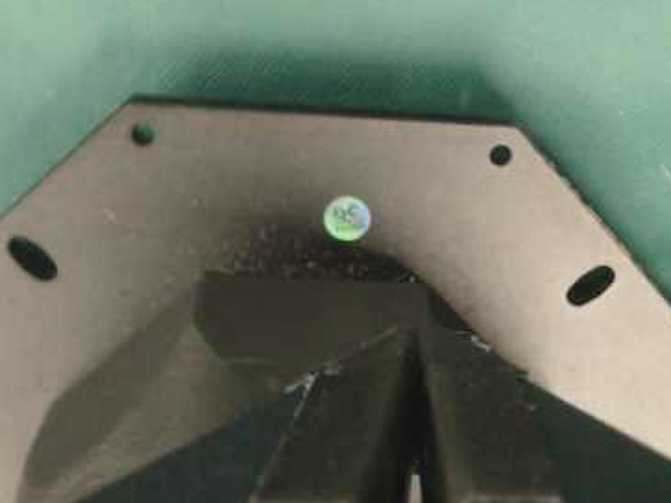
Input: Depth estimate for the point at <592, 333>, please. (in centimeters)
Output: 28.1
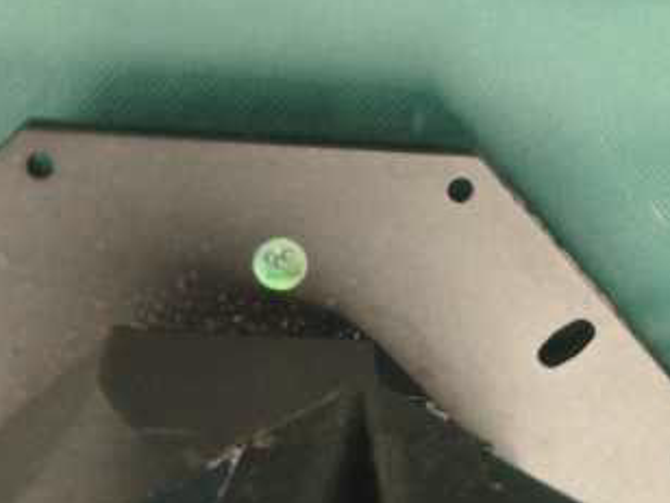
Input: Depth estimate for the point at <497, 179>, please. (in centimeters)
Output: 27.6
